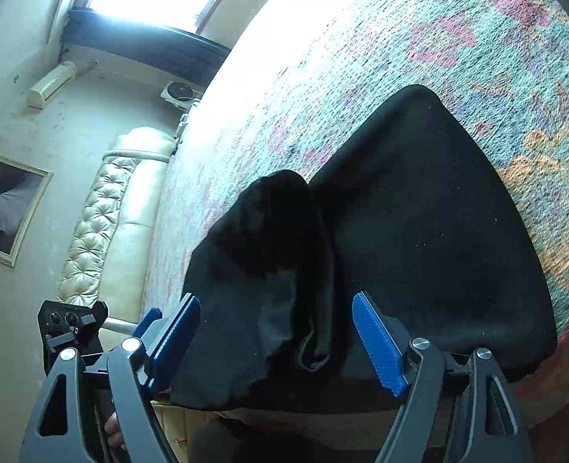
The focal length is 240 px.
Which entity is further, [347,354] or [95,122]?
[95,122]

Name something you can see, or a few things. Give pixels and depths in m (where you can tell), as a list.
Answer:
- air conditioner (52, 84)
- small fan (180, 92): 2.363 m
- tufted cream headboard (107, 217): 1.316 m

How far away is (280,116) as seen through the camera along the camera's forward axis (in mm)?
352

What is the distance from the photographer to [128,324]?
3.399ft

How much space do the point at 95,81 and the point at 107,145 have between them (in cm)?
135.4

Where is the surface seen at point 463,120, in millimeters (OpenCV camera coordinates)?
(126, -77, 122)

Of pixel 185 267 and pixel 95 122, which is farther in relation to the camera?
pixel 95 122

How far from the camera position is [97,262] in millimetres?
1138

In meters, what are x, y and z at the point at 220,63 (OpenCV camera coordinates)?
(-0.781, -2.090, 2.426)

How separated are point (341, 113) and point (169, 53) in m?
3.175

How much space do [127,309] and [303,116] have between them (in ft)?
4.349

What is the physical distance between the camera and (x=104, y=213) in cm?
132.1

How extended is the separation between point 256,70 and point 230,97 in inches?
6.89

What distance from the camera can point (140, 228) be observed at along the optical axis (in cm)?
136.6

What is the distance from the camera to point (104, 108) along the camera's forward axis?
1.875 metres

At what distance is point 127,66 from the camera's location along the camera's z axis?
210.3 cm

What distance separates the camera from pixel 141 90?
227.9cm

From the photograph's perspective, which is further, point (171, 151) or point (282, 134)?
point (171, 151)
